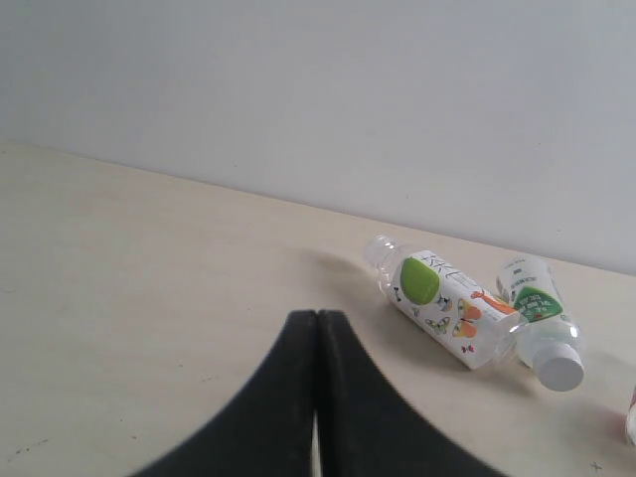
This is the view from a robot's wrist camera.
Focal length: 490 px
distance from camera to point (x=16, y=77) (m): 0.641
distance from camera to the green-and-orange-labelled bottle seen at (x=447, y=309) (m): 0.459
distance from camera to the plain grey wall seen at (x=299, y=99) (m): 0.662
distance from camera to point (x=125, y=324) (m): 0.417
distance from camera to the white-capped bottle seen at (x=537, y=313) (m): 0.451
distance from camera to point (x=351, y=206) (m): 0.745
